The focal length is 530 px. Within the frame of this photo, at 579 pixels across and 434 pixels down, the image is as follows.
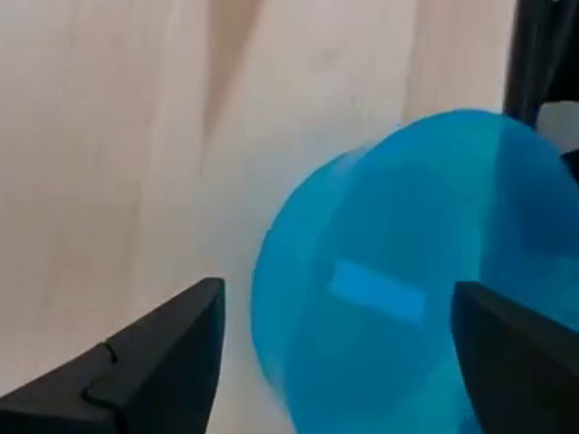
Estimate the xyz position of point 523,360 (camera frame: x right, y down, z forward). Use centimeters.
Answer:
(3.5, 2.1, 7.7)

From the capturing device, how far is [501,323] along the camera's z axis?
83mm

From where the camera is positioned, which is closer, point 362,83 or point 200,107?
point 200,107

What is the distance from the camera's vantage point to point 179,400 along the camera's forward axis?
79mm

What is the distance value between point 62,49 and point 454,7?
14.1cm

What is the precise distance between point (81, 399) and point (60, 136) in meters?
0.09

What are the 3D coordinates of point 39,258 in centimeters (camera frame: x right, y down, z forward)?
(-6.4, 1.1, 13.6)

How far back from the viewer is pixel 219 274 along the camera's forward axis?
6.24 inches

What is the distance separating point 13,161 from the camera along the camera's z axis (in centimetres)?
13.2

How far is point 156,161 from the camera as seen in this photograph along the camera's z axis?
0.487 feet

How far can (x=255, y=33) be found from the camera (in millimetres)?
160

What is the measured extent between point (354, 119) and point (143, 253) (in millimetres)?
82

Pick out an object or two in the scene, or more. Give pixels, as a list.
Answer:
- cyan bowl (428, 292)

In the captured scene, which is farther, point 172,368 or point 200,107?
point 200,107

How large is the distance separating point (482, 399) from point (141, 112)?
11.0cm

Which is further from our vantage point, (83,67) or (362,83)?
(362,83)

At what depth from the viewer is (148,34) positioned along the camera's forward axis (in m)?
0.14

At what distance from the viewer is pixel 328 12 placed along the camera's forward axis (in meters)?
0.17
